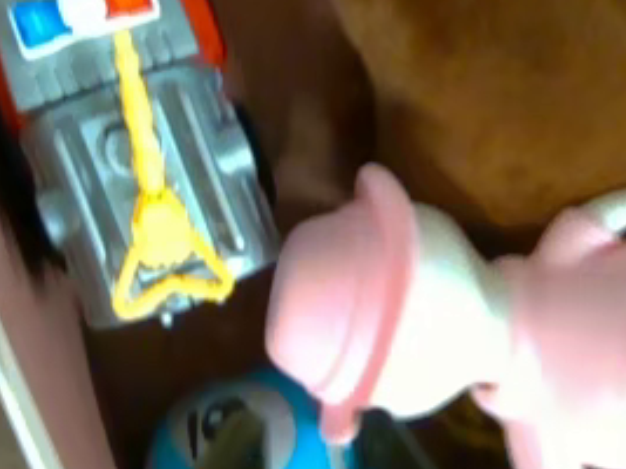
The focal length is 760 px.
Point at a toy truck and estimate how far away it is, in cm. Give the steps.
Location: (99, 43)
Edge pixels: (27, 161), (221, 89)
Apparent size = √((221 - 27)² + (161 - 89)²) = 207 px
Actual size ≈ 4.5 cm
Depth = focal length × actual size / apparent size = 760 × 4.5 / 207 = 16.5 cm
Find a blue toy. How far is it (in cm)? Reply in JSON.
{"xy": [308, 467], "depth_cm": 18.0}
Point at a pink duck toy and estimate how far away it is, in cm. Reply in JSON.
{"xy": [589, 338], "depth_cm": 16.3}
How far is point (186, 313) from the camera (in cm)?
23.0
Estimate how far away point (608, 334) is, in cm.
16.2
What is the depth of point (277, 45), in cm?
23.8
